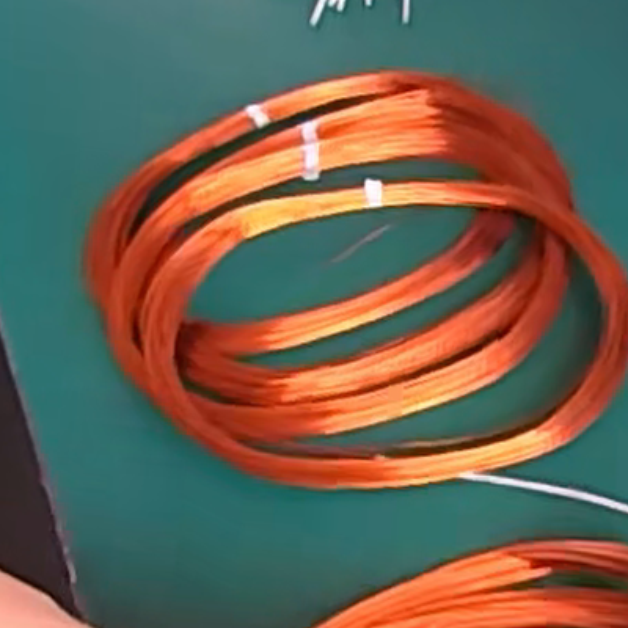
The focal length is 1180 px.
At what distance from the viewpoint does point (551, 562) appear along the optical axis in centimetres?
36.0

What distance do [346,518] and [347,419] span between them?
0.034 meters

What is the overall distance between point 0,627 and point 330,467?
0.415 ft

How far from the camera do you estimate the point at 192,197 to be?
42.8 centimetres

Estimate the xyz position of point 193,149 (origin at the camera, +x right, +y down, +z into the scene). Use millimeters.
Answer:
(-45, -62, 454)

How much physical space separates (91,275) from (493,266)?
0.145m

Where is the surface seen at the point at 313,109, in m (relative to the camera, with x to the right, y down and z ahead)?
(0.000, -0.079, 0.462)

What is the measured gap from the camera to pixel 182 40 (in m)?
0.512

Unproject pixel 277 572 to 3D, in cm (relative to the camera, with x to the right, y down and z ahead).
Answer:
(-1.2, 8.6, 38.7)

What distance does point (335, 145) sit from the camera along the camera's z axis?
439mm

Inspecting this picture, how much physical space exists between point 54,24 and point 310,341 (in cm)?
20.9

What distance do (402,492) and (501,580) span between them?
0.149 feet

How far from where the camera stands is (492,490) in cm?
38.1

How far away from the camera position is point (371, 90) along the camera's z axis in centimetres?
47.3

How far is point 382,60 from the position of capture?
491 millimetres

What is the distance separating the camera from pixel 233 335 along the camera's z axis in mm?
416

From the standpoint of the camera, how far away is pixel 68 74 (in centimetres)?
51.3

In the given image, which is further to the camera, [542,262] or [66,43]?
[66,43]

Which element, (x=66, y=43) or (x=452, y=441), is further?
(x=66, y=43)
